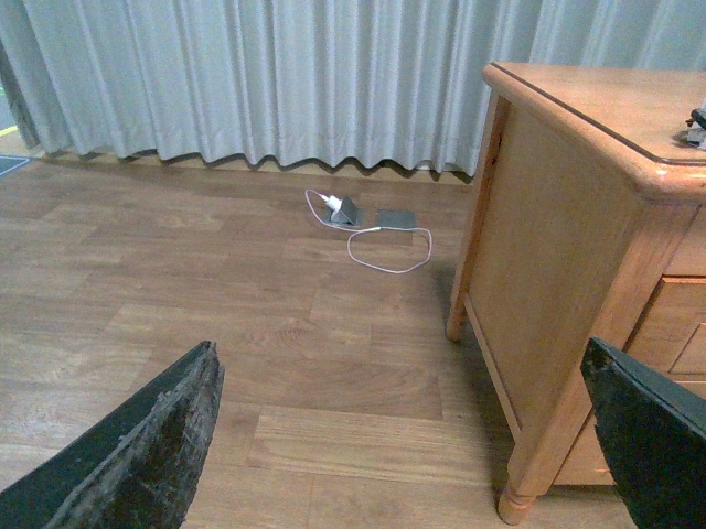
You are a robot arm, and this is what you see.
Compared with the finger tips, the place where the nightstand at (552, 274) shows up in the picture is higher.
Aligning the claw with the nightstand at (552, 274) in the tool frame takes 206 mm right and 170 mm down.
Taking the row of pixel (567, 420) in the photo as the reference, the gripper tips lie above it.
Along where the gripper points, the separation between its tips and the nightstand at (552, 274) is 329 mm.
